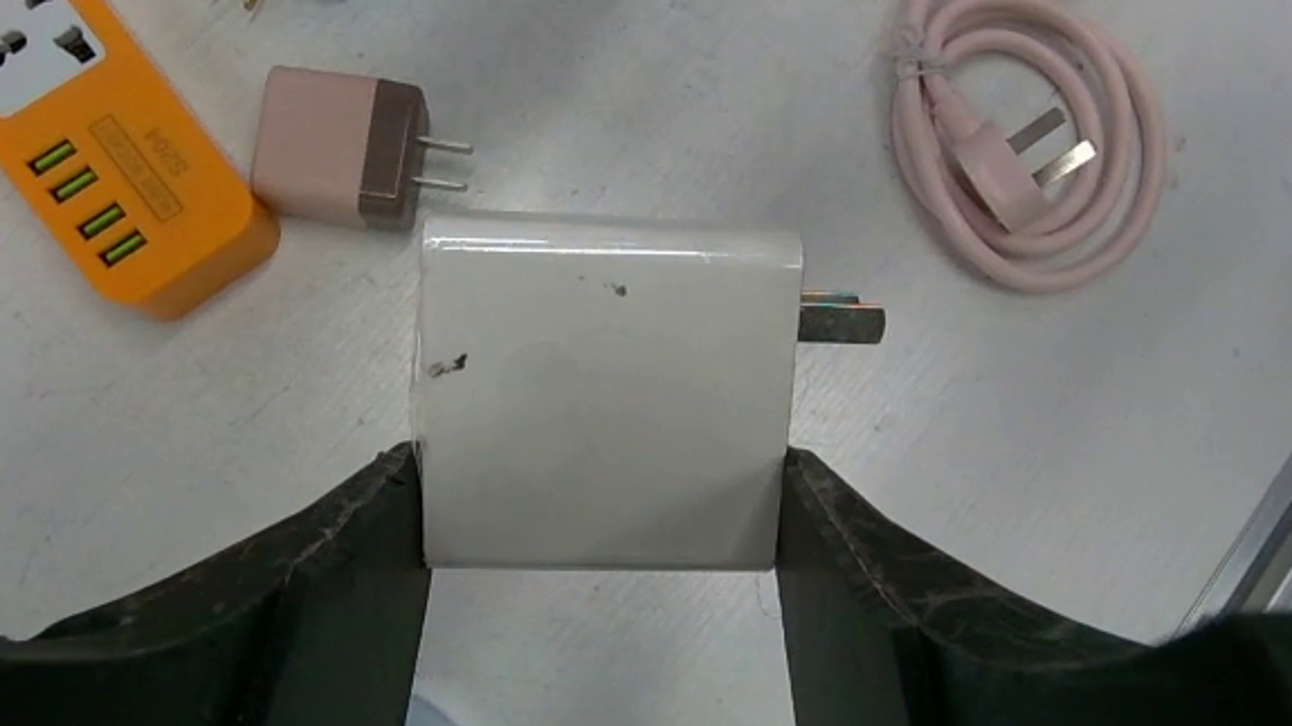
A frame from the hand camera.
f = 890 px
will need to grip the white plug, how wide is it
(in cm)
Approximately 5.6cm.
Who is nearer to the camera, the orange power strip or the white plug?
The white plug.
Estimate the true distance between the orange power strip at (79, 102) and the white plug at (614, 365). (in cm)
Approximately 20.2cm.
